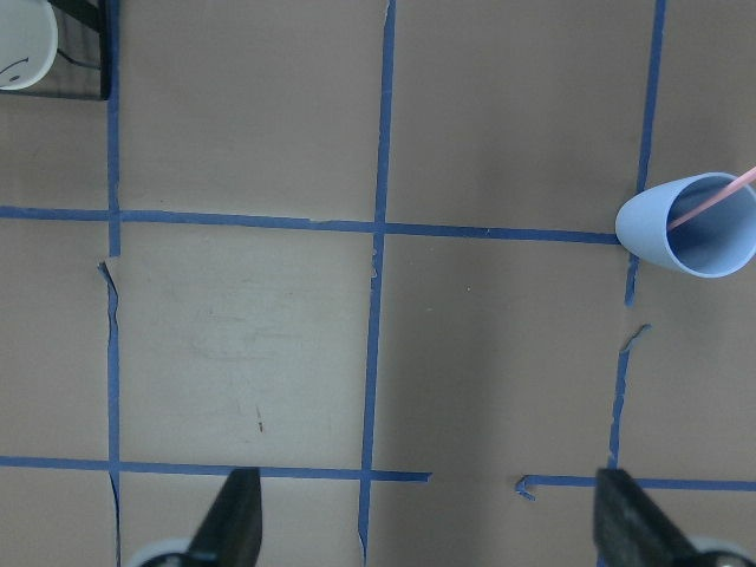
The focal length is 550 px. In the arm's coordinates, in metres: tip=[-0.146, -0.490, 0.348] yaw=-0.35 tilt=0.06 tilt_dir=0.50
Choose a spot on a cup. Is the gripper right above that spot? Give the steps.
Cup: at (710, 247)
Going straight down, the gripper lands at: (382, 321)
Gap right in the image ≈ 0.274 m
Gap up in the image ≈ 0.062 m
Image right, in the arm's axes = (cos(yaw), sin(yaw)) = (cos(-0.35), sin(-0.35)) = (0.939, -0.343)
Image up, in the arm's axes = (-sin(yaw), cos(yaw)) = (0.343, 0.939)
Move = gap right * image right + gap up * image up = 0.274 * (0.939, -0.343) + 0.062 * (0.343, 0.939) = (0.279, -0.036) m
Goal = tip + move = (-0.146, -0.490) + (0.279, -0.036) = (0.133, -0.526) m
Distance to move = sqrt(0.279^2 + (-0.036)^2) = 0.281 m
Lined up (within 0.02 m)? 0.281 >= 0.02, so no
